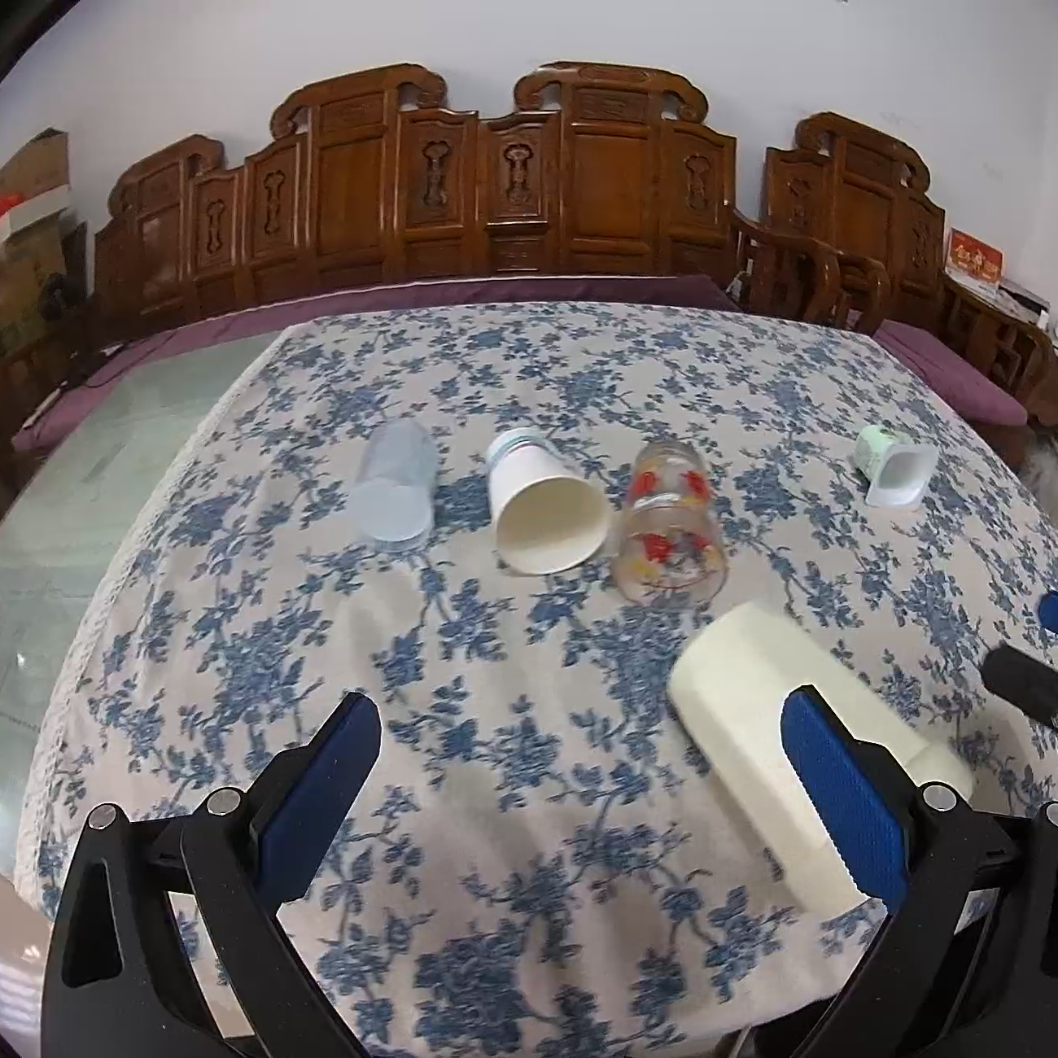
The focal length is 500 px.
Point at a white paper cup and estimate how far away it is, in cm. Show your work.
Pixel: (543, 505)
Opposite edges: (490, 513), (597, 484)
Apparent size = sqrt((597 - 490)**2 + (513 - 484)**2) = 111 px
True size ~ 6.2 cm
Distance = focal length * true size / apparent size = 500 * 6.2 / 111 = 27.9 cm
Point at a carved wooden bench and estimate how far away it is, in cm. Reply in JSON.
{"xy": [502, 188], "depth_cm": 104.4}
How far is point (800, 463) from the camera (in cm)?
41.7
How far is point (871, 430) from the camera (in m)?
0.391
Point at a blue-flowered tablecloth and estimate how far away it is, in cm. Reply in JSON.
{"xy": [502, 774], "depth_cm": 22.0}
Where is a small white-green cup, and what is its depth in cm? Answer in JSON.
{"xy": [897, 469], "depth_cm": 36.1}
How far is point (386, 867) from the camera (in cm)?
18.1
